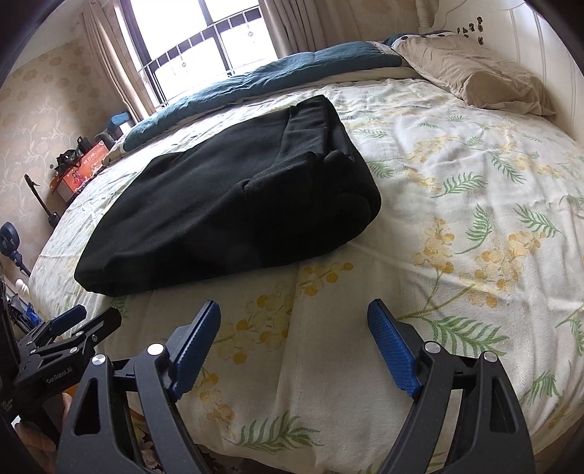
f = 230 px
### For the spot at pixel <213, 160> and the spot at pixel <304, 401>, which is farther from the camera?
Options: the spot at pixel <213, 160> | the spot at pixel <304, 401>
the spot at pixel <213, 160>

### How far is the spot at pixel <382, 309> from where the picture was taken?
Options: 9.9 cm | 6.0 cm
9.9 cm

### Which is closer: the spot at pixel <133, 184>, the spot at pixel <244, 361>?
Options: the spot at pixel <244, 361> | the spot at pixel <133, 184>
the spot at pixel <244, 361>

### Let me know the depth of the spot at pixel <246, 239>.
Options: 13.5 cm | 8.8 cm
13.5 cm

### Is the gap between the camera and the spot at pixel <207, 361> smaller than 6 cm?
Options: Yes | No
No

